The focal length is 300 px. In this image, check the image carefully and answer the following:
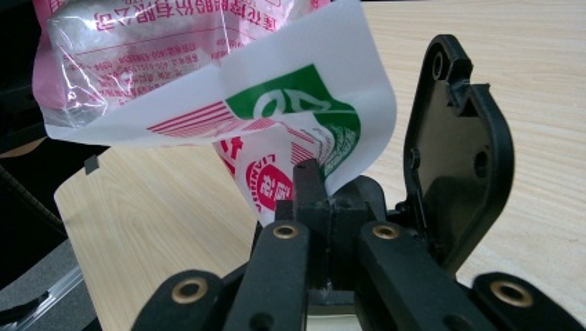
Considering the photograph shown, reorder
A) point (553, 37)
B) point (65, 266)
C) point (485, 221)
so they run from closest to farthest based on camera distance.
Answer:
point (485, 221) < point (553, 37) < point (65, 266)

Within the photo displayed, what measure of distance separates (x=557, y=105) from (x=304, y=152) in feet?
0.912

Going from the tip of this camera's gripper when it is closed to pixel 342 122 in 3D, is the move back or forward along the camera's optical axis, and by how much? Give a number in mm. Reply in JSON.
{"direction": "back", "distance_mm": 23}

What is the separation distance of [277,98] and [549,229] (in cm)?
21.7

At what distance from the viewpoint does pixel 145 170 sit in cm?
41.0

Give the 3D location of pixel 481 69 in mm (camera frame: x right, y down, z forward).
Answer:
(206, -104, 324)

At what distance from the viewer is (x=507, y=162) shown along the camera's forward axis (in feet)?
0.175

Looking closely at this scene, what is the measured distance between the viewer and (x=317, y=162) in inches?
4.22

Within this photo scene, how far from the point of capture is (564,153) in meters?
0.229

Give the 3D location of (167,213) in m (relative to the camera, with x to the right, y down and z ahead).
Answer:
(-0.139, 0.054, 0.335)

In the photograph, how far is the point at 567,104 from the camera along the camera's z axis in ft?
0.849

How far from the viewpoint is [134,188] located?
38.9 cm

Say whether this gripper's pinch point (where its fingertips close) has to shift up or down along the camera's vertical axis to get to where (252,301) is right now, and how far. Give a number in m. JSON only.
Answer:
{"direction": "down", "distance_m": 0.017}

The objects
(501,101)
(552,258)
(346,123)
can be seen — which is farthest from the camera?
(501,101)

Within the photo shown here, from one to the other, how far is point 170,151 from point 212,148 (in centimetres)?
7.2

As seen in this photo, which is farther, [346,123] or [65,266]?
[65,266]

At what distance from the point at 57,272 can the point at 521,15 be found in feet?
5.656

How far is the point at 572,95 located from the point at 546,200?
12.1 cm

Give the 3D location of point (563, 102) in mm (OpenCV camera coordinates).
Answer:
(237, -55, 261)

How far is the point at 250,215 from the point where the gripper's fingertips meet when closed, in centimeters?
19.1

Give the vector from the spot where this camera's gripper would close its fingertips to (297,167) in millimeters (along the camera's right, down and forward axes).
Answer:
(-7, -6, -8)

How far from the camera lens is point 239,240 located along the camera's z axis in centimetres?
27.7

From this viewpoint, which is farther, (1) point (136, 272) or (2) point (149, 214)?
(2) point (149, 214)

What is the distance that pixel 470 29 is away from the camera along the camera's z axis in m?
0.383

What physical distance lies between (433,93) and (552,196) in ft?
0.626

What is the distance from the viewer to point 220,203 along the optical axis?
31.8 centimetres

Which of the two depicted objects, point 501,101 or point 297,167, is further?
point 501,101
